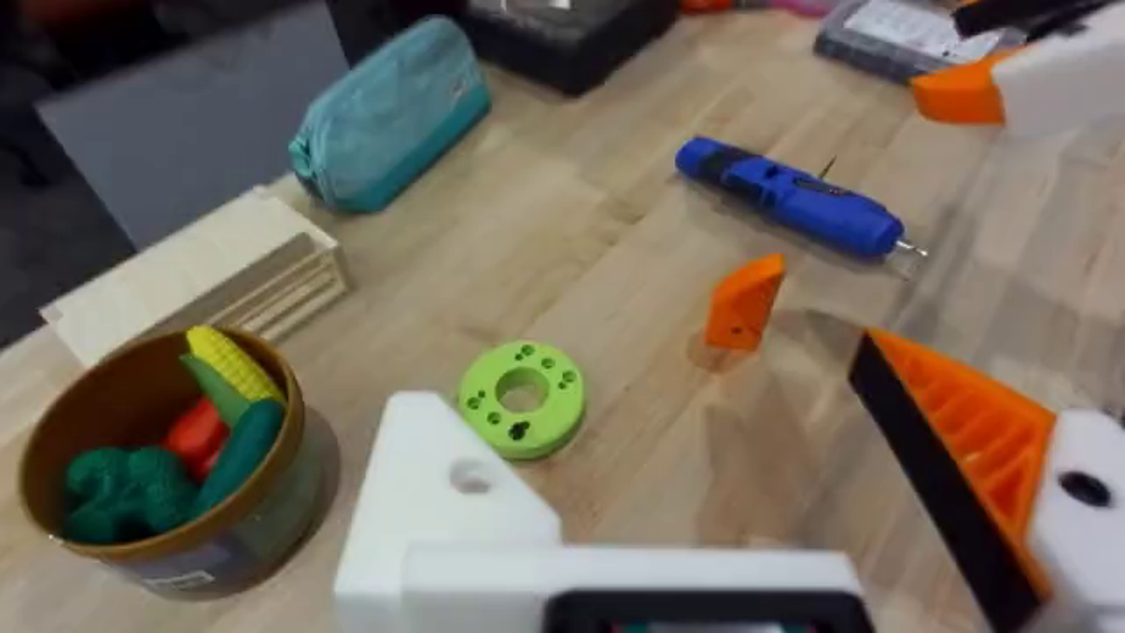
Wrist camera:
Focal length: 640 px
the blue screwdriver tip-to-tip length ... 229 mm
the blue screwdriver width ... 45 mm
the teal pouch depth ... 587 mm
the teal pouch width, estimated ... 108 mm
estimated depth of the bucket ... 383 mm
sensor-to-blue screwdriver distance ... 533 mm
